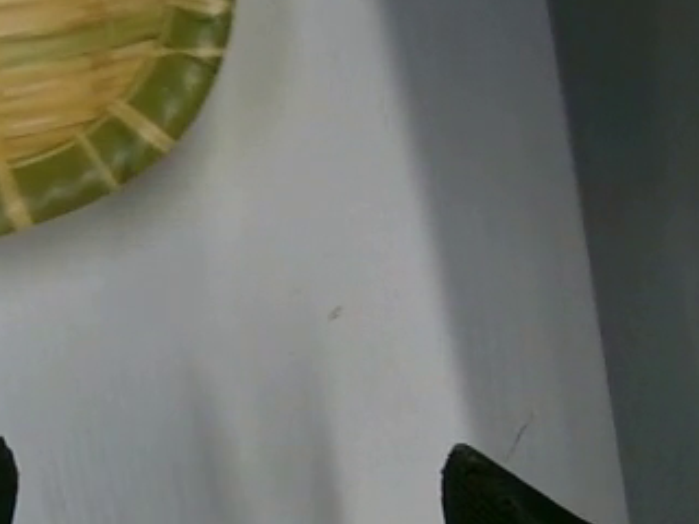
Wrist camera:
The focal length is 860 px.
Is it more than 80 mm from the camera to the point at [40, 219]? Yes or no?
Yes.

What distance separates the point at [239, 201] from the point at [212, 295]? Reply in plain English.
distance from the point at [239, 201] to the point at [212, 295] is roughly 26 mm

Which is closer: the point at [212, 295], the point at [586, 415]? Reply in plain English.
In the comparison between the point at [212, 295] and the point at [586, 415], the closer to the camera is the point at [212, 295].

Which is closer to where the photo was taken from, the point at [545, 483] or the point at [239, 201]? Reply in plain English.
From the camera's viewpoint, the closer of the point at [545, 483] and the point at [239, 201] is the point at [239, 201].

